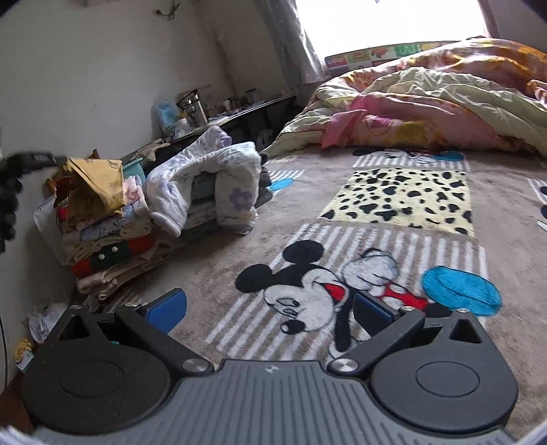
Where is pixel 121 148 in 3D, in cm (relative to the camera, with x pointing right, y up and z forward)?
(-101.6, 56.2, 146.5)

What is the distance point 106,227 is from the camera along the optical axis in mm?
448

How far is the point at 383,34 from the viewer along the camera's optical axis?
1176 mm

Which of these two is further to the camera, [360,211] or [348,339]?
[360,211]

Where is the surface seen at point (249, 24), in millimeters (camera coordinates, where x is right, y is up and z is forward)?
(-170, 1700, 1589)

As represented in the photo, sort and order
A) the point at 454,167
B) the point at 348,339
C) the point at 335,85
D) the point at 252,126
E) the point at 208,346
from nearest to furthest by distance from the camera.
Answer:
the point at 348,339
the point at 208,346
the point at 454,167
the point at 335,85
the point at 252,126

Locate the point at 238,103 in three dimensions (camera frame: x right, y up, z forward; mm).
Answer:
(-256, 1047, 1904)

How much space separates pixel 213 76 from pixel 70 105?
124.2cm

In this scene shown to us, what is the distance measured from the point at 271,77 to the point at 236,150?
1688 mm

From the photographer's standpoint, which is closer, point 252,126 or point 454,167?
point 454,167

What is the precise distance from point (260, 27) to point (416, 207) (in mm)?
1991

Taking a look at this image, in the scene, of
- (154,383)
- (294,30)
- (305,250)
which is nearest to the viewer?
(154,383)

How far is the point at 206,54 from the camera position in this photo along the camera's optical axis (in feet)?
5.953

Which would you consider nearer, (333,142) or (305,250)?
(305,250)

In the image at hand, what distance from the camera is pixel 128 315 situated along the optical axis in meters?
0.078

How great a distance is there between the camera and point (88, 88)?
1.181 m

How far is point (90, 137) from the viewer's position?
1282 mm

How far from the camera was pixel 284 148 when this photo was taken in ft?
3.326

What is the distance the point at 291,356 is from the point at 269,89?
2.098 meters

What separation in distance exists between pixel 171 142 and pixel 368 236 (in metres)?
1.419

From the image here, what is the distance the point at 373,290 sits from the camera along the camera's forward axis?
30.4 cm

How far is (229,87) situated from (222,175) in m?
1.953

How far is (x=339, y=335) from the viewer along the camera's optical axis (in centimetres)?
26.7
